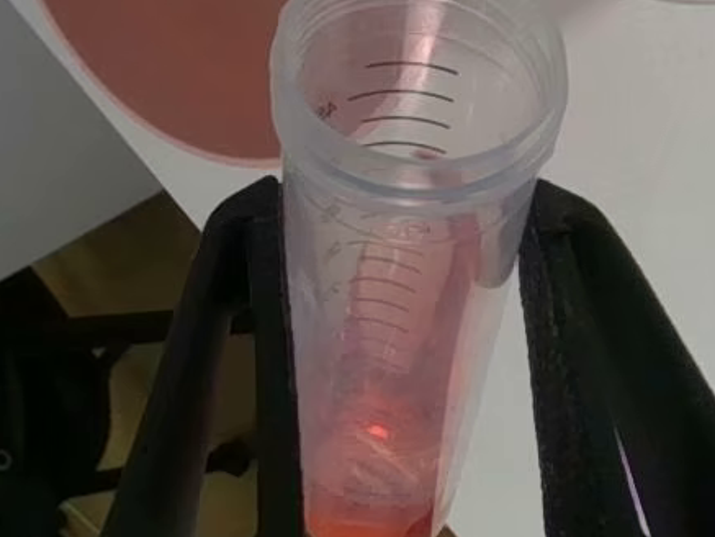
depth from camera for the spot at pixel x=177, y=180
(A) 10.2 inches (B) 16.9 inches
B
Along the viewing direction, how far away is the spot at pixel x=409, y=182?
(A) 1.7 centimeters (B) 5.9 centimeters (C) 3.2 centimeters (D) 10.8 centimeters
D
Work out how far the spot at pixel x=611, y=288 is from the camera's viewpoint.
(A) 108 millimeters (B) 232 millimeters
A
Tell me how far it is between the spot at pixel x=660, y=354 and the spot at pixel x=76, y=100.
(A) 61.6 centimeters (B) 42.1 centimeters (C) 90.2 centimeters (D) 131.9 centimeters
A
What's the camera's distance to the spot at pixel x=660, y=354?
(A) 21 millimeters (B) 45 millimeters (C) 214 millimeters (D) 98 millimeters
D
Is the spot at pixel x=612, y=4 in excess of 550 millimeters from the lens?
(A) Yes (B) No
B
